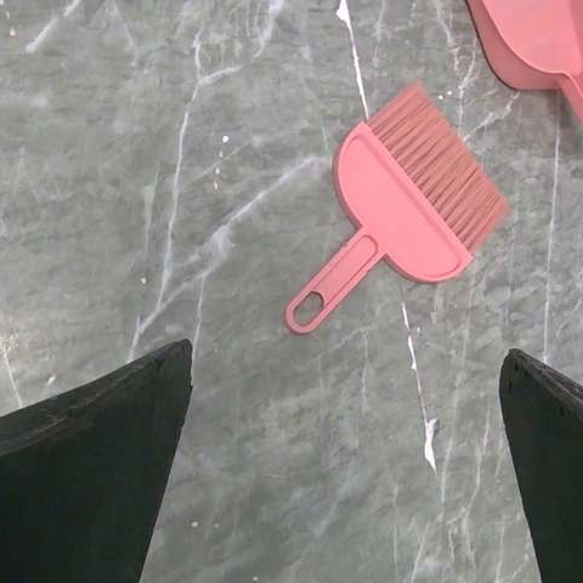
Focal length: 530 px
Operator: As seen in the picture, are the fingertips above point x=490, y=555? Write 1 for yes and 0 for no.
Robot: 1
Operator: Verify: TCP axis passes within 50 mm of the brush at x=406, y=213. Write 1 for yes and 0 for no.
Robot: 0
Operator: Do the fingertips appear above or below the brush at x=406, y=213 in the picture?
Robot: below
